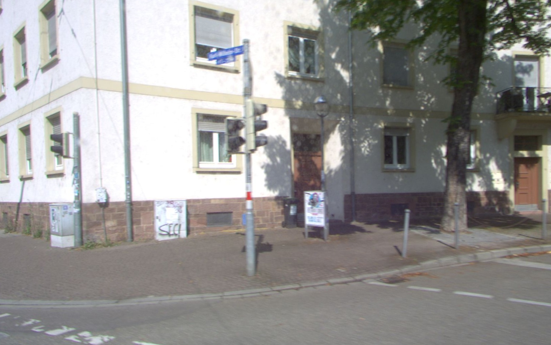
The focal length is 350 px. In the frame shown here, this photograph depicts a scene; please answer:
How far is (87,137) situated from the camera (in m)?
9.25

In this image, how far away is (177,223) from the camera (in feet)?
32.1

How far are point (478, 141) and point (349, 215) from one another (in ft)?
20.9

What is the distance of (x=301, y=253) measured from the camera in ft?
25.6

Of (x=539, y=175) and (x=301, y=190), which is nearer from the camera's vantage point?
(x=301, y=190)

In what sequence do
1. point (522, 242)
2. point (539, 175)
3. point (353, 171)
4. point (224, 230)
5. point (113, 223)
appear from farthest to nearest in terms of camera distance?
point (539, 175) > point (353, 171) > point (224, 230) > point (113, 223) > point (522, 242)

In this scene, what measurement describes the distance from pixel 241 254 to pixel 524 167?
13205mm

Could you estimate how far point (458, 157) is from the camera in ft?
31.2

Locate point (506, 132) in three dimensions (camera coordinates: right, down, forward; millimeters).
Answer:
(9229, -1556, 13627)

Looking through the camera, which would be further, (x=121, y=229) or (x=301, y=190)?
(x=301, y=190)

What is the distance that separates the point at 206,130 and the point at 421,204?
27.5 ft

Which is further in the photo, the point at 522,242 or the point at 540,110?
the point at 540,110

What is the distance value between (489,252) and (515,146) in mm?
8980

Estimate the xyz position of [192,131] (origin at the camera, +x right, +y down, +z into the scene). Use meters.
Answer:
(-2.41, -1.14, 10.50)

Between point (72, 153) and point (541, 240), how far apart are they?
12.3 meters

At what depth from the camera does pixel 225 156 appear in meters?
11.4

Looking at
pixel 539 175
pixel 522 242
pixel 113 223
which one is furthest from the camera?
pixel 539 175

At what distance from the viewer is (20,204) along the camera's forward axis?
13321 mm

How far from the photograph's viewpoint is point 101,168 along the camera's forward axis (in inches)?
368

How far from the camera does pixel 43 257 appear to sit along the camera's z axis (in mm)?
8034

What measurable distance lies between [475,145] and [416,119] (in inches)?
117

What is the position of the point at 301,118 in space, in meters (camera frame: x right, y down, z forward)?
(0.90, -1.74, 12.00)

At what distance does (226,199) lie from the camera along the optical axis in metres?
10.8
